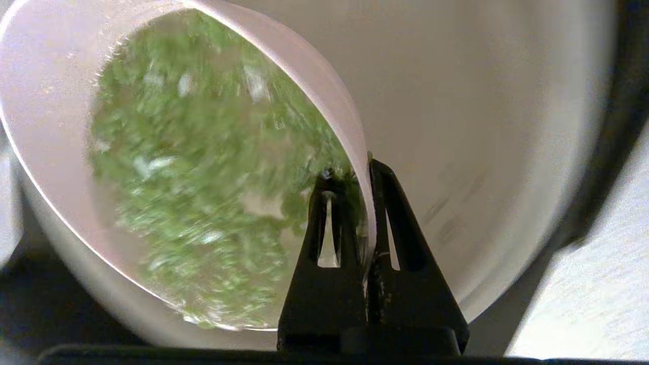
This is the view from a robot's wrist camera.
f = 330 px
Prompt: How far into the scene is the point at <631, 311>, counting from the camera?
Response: about 0.255 m

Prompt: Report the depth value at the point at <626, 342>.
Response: about 0.259 m

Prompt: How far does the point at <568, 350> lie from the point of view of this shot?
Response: about 0.273 m

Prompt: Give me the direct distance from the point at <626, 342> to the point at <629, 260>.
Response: about 0.069 m

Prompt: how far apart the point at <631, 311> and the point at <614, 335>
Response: about 0.024 m

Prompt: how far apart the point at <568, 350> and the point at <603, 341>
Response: about 0.026 m

